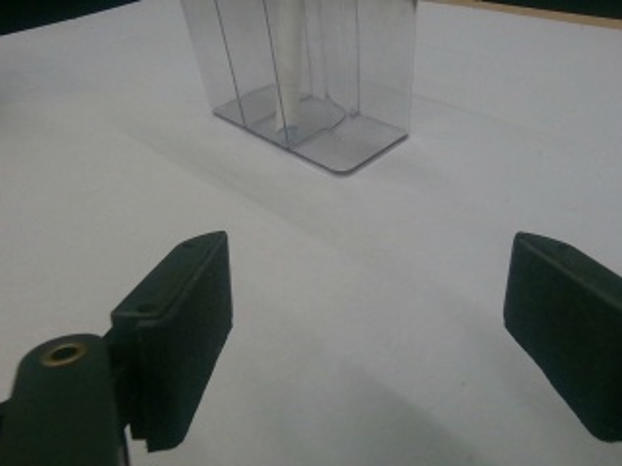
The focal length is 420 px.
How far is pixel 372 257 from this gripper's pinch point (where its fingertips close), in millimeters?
62

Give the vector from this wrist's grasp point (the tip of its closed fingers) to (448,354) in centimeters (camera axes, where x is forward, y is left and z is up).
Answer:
(2.4, -3.3, -3.1)

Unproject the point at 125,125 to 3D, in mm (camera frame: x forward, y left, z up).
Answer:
(286, 125, 72)

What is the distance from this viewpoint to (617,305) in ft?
0.211

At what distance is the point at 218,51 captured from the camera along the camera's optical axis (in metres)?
0.238

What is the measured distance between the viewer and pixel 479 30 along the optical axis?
36.8 cm

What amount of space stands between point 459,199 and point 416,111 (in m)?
0.091

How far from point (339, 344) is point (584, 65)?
290 mm

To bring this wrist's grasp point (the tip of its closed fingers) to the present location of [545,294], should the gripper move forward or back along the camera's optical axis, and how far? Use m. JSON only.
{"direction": "back", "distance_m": 0.030}

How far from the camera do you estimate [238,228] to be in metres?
0.194

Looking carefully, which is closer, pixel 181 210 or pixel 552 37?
pixel 181 210

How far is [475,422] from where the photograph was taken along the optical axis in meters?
0.119

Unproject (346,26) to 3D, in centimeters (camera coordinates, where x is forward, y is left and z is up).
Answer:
(17.1, -1.5, 8.4)

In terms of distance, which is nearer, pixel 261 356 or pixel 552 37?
pixel 261 356

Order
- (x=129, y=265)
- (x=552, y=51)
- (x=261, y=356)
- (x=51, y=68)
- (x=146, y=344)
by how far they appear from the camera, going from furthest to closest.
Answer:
1. (x=51, y=68)
2. (x=552, y=51)
3. (x=129, y=265)
4. (x=261, y=356)
5. (x=146, y=344)

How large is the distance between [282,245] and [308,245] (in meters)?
0.011

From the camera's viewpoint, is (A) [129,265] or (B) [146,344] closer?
(B) [146,344]

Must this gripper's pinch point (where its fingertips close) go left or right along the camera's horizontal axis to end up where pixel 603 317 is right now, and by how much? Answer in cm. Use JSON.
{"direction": "right", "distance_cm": 3.6}

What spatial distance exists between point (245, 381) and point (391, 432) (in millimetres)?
48

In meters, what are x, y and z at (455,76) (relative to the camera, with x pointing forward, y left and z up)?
(0.299, -0.104, 0.112)

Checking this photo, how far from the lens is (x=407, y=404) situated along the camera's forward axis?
125 mm

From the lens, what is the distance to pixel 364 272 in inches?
6.56

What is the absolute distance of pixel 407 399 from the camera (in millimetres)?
126

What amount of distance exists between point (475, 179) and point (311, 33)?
10.3cm

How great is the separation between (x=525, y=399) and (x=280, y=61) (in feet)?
0.556

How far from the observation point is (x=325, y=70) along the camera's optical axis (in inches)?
7.07

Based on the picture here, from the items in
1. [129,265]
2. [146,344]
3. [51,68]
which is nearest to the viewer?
[146,344]
